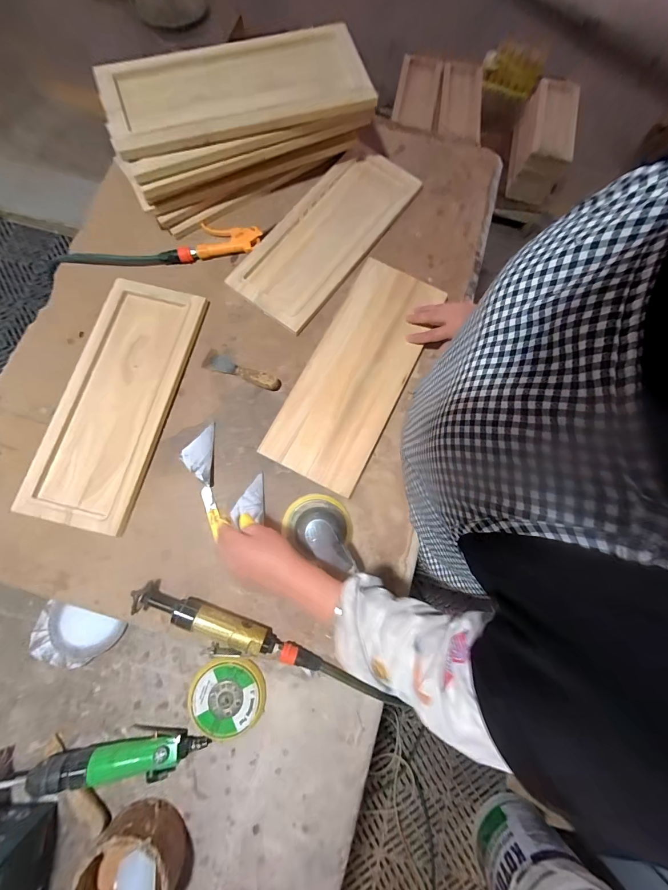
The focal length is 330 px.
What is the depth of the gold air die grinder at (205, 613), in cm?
50.8
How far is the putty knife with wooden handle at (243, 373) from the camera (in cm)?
62.2
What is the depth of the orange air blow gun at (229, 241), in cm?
68.3
